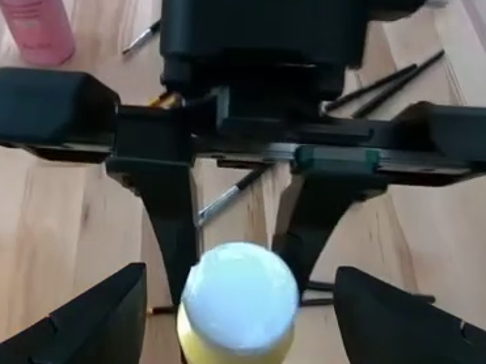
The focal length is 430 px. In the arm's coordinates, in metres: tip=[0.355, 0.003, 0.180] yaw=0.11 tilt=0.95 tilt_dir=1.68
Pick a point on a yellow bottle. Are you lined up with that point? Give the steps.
Yellow bottle: pixel (237, 308)
Going straight down, the gripper lands at: (243, 292)
Offset right in the image ≈ -0.002 m
Offset up in the image ≈ -0.008 m
Image right, in the arm's axes = (cos(yaw), sin(yaw)) = (cos(0.11), sin(0.11)) = (0.994, 0.110)
Image up, in the arm's axes = (-sin(yaw), cos(yaw)) = (-0.110, 0.994)
Move = offset right * image right + offset up * image up = -0.002 * (0.994, 0.110) + (-0.008) * (-0.110, 0.994) = (-0.001, -0.008) m
Goal = tip + move = (0.355, 0.003) + (-0.001, -0.008) = (0.354, -0.005) m
Distance to move = sqrt((-0.001)^2 + (-0.008)^2) = 0.008 m
Lined up (within 0.02 m)? 0.008 < 0.02, so yes
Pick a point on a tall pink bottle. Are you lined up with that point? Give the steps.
Tall pink bottle: pixel (39, 37)
Going straight down, the gripper lands at: (243, 292)
Offset right in the image ≈ -0.145 m
Offset up in the image ≈ 0.270 m
Image right, in the arm's axes = (cos(yaw), sin(yaw)) = (cos(0.11), sin(0.11)) = (0.994, 0.110)
Image up, in the arm's axes = (-sin(yaw), cos(yaw)) = (-0.110, 0.994)
Move = offset right * image right + offset up * image up = -0.145 * (0.994, 0.110) + 0.270 * (-0.110, 0.994) = (-0.174, 0.252) m
Goal = tip + move = (0.355, 0.003) + (-0.174, 0.252) = (0.181, 0.255) m
Distance to move = sqrt((-0.174)^2 + 0.252^2) = 0.306 m
Lined up (within 0.02 m)? 0.306 >= 0.02, so no
